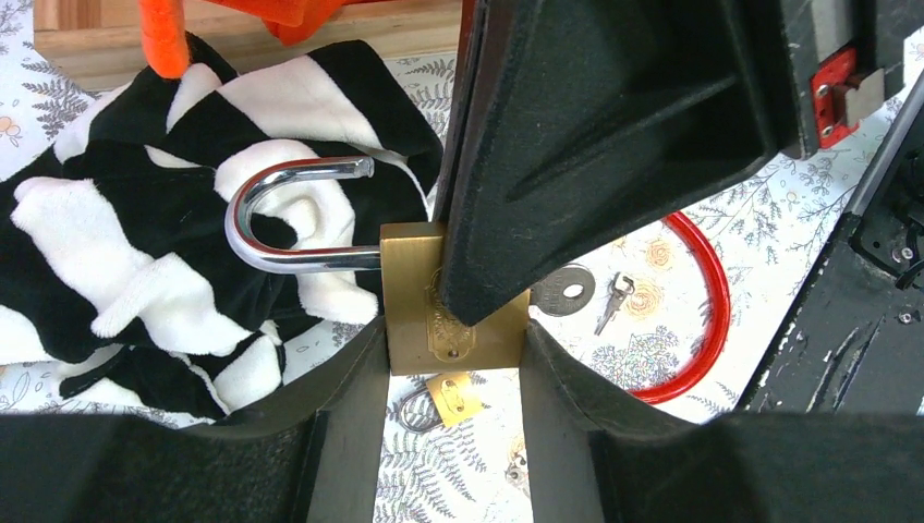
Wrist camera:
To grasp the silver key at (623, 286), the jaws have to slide right.
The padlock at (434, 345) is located 0.8 inches from the end effector's fingertips.
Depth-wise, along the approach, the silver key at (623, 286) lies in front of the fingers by 5.8 inches.
